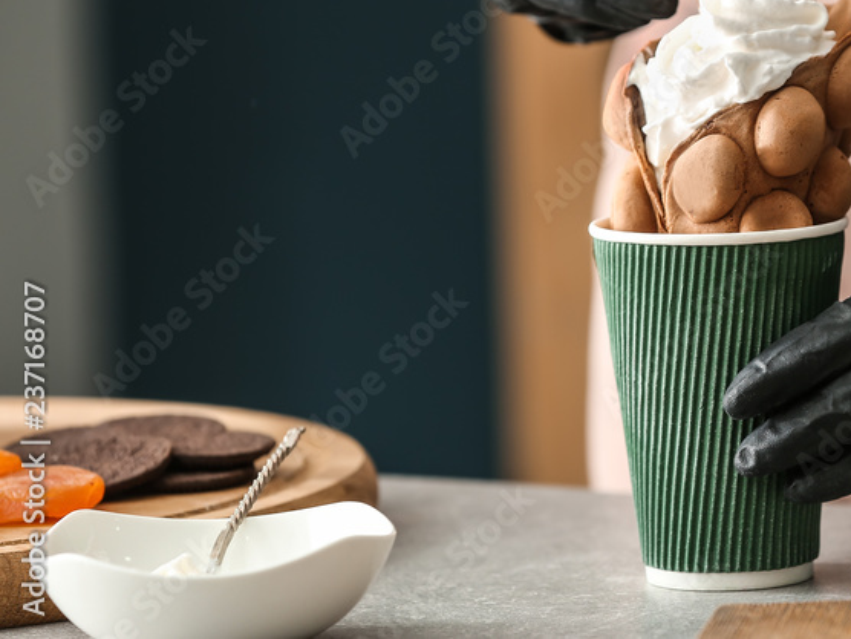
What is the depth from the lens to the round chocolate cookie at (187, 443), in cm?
146.1
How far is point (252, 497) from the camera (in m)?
1.346
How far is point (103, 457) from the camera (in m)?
1.447
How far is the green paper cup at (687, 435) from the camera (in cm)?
136.2
